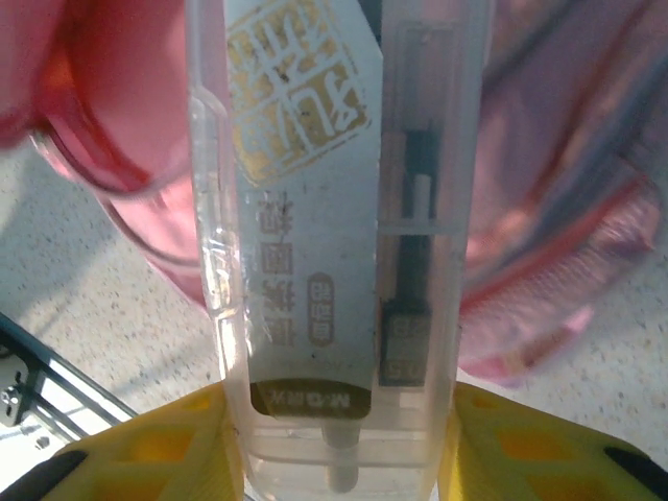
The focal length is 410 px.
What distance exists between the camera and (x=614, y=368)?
20.5 cm

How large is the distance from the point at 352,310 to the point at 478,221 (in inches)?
6.93

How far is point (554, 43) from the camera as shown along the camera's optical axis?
20.2 centimetres

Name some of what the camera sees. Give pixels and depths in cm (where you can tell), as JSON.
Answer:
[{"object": "pink fabric", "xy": [585, 157], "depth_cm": 19.8}, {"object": "clear plastic case", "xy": [334, 209]}]

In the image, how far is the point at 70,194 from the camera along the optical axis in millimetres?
329

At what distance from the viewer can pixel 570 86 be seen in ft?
0.653

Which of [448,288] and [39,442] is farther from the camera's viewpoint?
[39,442]

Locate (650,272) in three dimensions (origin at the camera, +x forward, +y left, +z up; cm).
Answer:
(19.8, -15.4, -0.9)

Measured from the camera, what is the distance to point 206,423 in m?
0.072

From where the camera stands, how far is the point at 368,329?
6.7 cm

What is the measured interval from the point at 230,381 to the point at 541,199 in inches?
7.56

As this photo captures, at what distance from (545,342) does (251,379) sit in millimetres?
193

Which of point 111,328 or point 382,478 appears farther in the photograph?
point 111,328

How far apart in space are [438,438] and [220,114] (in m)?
0.071

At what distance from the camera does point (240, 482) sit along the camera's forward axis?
0.079 m

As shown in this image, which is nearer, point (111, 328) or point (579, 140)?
point (579, 140)

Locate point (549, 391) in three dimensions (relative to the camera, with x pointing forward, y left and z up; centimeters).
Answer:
(21.6, -11.4, -7.3)

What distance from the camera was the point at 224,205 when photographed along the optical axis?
0.065m
